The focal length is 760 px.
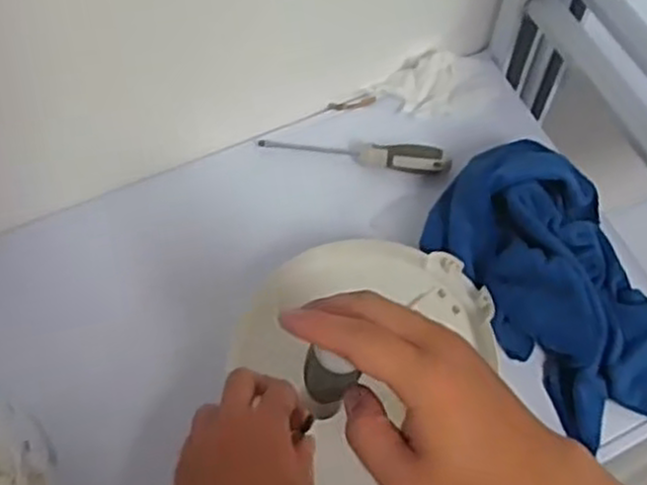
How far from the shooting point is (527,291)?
2.055 ft

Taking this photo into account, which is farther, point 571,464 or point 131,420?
point 131,420

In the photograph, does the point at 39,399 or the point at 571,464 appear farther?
the point at 39,399

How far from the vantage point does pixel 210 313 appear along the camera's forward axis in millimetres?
693

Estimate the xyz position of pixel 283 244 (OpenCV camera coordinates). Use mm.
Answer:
(-36, 0, 712)

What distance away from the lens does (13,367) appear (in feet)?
2.159

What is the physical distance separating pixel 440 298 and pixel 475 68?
0.270 meters

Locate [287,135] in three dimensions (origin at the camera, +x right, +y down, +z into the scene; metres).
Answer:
(-0.034, -0.108, 0.750)

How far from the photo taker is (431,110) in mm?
752

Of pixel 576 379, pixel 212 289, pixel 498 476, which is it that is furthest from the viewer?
pixel 212 289

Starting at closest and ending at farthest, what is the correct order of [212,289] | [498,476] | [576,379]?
[498,476] → [576,379] → [212,289]

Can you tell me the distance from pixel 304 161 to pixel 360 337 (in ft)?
1.251

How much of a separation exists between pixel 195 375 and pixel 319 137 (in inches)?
10.00

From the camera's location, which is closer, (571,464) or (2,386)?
(571,464)

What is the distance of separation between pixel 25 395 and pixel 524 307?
412 millimetres

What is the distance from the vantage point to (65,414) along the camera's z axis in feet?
2.106

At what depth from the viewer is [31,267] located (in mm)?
718

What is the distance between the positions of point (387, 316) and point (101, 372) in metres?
0.356

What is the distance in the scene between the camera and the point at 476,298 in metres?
0.638

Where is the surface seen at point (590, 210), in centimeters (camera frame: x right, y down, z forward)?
(24.7, -3.0, 68.7)

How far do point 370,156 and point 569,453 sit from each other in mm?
394

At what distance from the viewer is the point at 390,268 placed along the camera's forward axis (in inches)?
25.46

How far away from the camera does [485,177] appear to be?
2.122ft
